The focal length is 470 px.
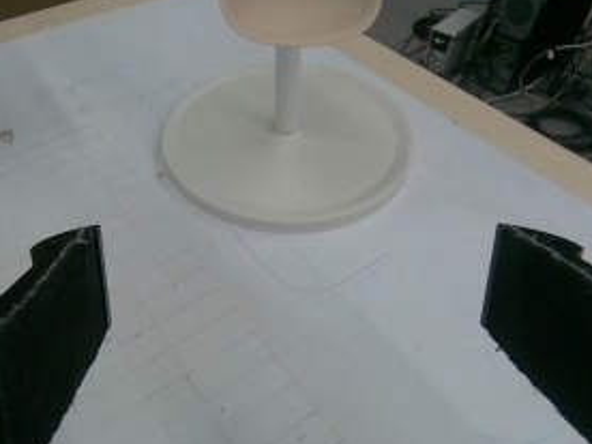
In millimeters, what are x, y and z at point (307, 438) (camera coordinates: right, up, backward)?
(6, -114, -244)

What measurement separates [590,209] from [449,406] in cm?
19.4

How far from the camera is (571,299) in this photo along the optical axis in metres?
0.079

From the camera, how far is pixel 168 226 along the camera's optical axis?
1.074 feet

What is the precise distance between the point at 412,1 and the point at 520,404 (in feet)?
7.398

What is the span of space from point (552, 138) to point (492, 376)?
1.430 meters

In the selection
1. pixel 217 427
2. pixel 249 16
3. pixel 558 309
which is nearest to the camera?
pixel 558 309

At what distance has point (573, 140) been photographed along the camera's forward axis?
1498mm

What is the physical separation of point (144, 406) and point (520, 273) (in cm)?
21.9

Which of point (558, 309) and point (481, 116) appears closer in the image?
point (558, 309)

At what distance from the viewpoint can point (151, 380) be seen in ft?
0.842

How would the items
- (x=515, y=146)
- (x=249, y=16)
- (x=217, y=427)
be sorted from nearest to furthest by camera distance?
(x=217, y=427)
(x=249, y=16)
(x=515, y=146)

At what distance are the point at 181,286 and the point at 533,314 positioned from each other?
241 millimetres

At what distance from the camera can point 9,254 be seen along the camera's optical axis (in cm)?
30.2

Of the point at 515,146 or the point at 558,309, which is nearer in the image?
the point at 558,309

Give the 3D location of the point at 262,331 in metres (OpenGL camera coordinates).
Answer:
(-0.021, -0.067, -0.282)

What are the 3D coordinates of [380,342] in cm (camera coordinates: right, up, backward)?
(4.9, -7.2, -28.3)

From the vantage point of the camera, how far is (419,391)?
265mm

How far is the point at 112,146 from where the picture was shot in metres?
0.383

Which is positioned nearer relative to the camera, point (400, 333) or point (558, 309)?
point (558, 309)

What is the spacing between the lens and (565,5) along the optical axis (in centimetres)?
147.8

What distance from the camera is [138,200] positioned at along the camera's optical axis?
1.125 ft

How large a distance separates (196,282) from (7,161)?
0.678 feet
